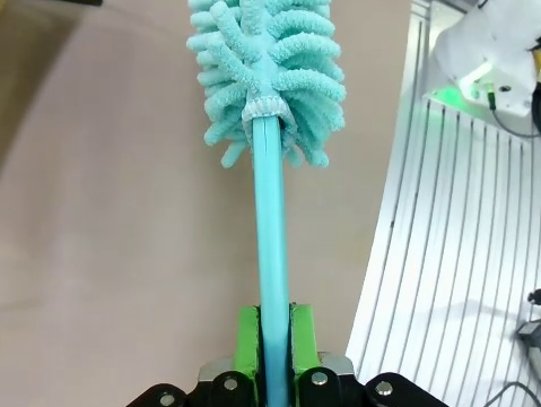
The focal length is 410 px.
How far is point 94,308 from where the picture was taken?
1.186ft

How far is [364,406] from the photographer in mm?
97

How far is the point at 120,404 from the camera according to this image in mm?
342

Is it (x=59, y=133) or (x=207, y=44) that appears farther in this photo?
(x=59, y=133)

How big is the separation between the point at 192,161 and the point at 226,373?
327 millimetres

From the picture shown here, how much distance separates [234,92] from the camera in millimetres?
142

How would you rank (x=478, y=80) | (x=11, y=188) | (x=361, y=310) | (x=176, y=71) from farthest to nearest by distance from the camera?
(x=478, y=80), (x=361, y=310), (x=176, y=71), (x=11, y=188)

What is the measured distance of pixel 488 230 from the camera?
0.61 m

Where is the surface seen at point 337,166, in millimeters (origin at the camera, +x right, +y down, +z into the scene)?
(72, -39, 436)

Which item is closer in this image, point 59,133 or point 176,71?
point 59,133

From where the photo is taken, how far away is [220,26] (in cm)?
13.9

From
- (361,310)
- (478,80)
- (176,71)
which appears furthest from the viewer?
(478,80)

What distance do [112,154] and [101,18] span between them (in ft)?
0.61

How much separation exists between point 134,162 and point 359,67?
0.29 metres

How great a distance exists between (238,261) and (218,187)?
7.8cm

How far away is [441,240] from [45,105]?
57.3cm

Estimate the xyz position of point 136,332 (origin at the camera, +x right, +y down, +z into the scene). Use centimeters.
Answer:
(-12.7, 12.3, 36.3)

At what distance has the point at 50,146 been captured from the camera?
0.39m

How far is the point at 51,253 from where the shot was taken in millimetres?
367

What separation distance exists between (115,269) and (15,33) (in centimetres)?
33.5

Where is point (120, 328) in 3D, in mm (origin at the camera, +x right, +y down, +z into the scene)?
(-143, 119, 361)

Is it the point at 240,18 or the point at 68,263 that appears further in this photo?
the point at 68,263

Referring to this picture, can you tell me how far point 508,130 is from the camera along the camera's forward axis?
660 millimetres
